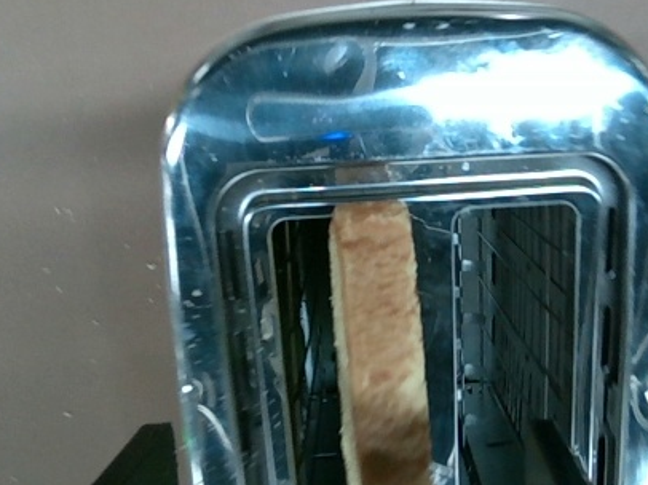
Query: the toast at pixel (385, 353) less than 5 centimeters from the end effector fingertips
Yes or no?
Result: Yes.
